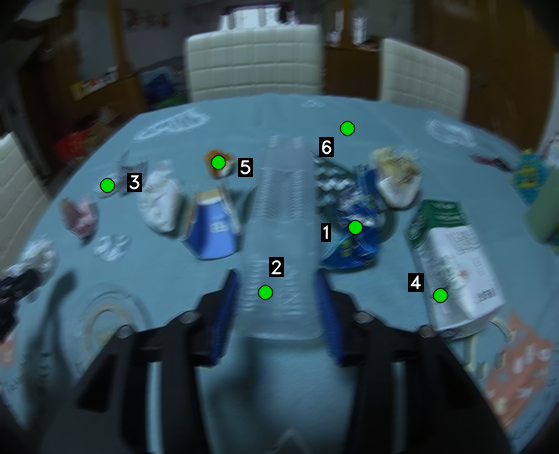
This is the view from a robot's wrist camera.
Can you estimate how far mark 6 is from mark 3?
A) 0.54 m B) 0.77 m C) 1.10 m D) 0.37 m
D
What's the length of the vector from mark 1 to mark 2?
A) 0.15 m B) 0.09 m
B
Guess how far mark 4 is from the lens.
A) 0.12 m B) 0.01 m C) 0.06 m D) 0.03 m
A
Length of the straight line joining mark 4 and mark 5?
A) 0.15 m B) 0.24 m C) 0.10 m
B
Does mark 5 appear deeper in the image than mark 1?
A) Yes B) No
A
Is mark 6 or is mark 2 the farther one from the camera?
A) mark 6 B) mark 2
A
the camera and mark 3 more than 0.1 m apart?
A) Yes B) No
A
